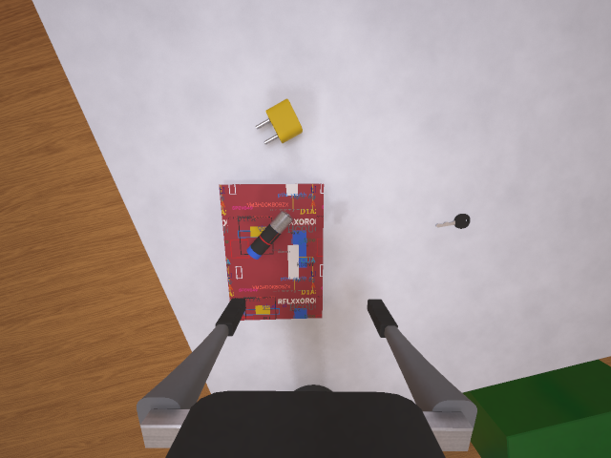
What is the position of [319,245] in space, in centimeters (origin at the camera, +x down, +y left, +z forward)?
(2.1, -1.8, 27.0)

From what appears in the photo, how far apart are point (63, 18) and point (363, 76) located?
13.01 inches

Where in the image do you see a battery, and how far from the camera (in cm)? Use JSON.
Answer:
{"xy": [269, 235], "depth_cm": 24.6}

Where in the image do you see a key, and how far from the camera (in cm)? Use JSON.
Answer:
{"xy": [457, 221], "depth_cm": 29.1}

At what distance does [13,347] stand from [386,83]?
1.918 meters

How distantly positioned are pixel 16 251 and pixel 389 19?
1.613 meters

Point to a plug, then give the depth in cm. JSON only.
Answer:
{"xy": [283, 122], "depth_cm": 23.8}

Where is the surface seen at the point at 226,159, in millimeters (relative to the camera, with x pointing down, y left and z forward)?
(-86, 98, 265)

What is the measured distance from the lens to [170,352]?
43.69 inches

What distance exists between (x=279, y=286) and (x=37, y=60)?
1.327 metres

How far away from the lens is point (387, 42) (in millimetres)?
244

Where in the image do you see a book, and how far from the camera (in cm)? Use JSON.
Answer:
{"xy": [285, 260], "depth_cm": 27.3}

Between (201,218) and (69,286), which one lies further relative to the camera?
(69,286)

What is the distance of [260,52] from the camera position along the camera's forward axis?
24.2cm

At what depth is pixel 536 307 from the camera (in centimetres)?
33.0

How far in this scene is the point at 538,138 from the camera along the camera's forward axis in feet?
0.900

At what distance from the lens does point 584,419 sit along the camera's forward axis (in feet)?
2.815

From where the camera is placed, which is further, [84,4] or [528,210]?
[528,210]

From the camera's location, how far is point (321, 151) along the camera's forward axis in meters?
0.267

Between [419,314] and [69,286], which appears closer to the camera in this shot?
[419,314]

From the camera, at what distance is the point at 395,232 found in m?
0.294
